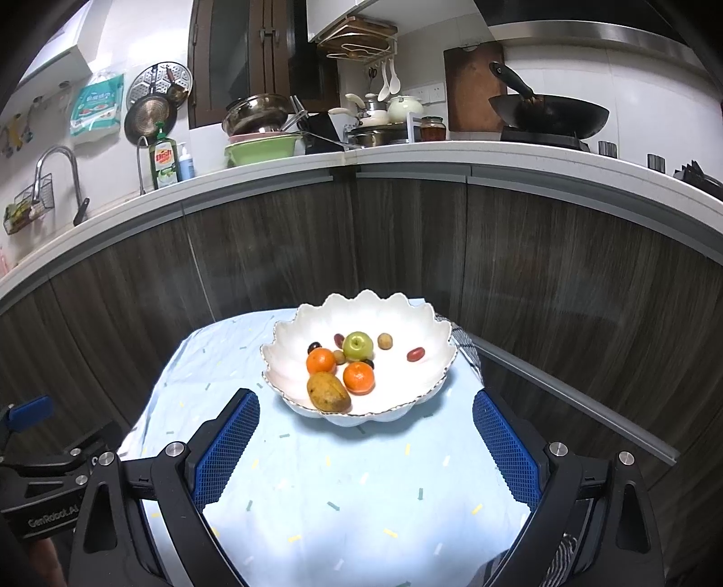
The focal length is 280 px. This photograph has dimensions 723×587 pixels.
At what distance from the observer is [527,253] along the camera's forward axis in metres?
0.40

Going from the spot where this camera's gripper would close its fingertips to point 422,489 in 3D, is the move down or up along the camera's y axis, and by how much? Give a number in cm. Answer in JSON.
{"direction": "down", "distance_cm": 16.1}

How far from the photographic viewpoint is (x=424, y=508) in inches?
9.22

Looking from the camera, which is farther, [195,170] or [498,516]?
[195,170]

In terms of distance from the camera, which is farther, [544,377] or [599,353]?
[544,377]

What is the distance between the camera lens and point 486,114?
2.517 ft

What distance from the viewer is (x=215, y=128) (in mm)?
840

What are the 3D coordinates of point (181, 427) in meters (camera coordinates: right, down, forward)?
(-0.283, 0.181, 0.332)

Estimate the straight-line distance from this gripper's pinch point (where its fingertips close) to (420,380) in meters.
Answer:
0.28

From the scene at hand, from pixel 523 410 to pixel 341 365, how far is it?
405mm

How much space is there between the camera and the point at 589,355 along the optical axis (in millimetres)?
350

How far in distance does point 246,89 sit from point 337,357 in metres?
1.28

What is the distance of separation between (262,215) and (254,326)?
0.27 meters

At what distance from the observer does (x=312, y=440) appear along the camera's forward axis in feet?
1.07

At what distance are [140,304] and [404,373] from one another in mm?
610

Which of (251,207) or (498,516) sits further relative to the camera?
(251,207)

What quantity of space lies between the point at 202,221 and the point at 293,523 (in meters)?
0.61

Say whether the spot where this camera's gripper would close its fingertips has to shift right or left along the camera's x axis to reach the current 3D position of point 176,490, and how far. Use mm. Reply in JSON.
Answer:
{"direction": "left", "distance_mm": 52}

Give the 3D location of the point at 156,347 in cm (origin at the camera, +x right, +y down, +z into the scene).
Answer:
(-53.3, 9.6, 55.8)

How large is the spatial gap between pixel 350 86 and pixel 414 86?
1.159 ft

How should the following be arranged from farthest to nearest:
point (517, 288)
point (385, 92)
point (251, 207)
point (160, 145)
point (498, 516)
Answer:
point (385, 92), point (160, 145), point (251, 207), point (517, 288), point (498, 516)

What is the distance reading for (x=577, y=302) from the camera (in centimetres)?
34.7

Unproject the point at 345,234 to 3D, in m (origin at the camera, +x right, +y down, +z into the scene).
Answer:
(-0.058, -0.222, 0.790)

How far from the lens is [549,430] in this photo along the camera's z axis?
1.488 feet

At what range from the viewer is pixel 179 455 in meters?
0.06

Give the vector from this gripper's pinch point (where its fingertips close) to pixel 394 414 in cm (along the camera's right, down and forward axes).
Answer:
(3.2, 8.0, 16.5)

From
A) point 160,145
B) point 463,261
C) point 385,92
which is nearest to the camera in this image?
point 463,261
